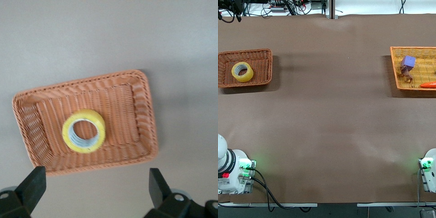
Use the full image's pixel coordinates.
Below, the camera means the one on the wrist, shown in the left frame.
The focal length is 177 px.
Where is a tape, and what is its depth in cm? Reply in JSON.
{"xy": [66, 131], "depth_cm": 46.3}
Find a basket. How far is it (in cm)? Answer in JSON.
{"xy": [144, 113], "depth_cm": 46.1}
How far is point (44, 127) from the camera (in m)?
0.516
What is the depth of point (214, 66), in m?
0.466
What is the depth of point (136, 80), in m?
0.436
